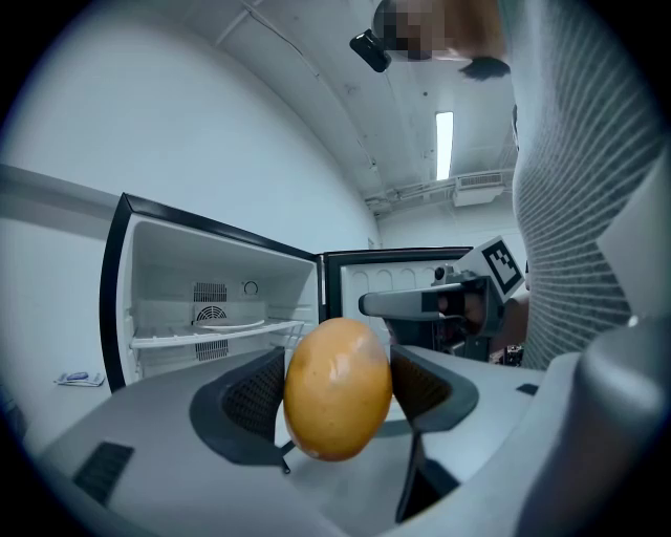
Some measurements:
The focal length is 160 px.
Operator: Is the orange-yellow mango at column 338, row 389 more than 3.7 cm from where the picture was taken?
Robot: yes
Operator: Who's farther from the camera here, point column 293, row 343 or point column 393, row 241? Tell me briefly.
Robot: Point column 393, row 241 is more distant.
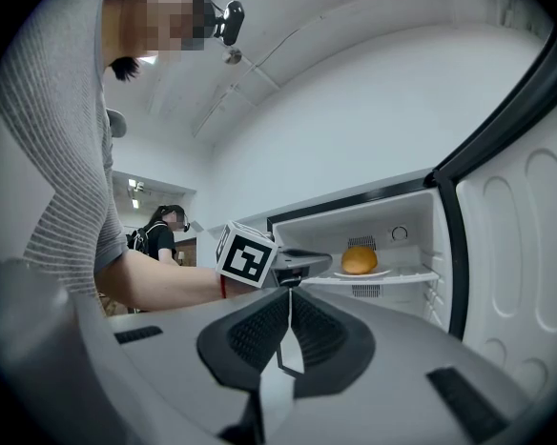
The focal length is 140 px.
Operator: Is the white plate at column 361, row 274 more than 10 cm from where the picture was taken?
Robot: yes
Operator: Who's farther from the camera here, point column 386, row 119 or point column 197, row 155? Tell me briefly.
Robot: Point column 197, row 155 is more distant.
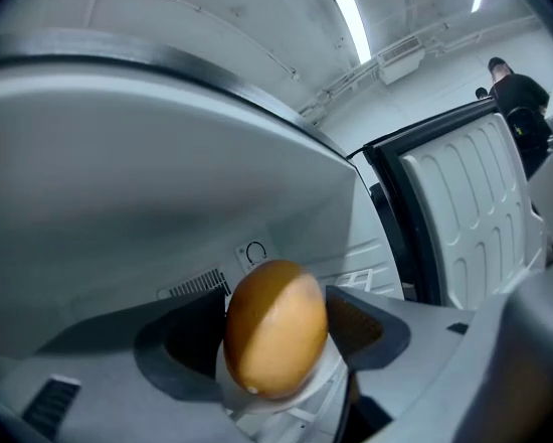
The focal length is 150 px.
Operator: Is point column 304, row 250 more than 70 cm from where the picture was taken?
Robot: no
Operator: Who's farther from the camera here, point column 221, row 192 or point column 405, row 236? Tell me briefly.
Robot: Point column 405, row 236 is more distant.
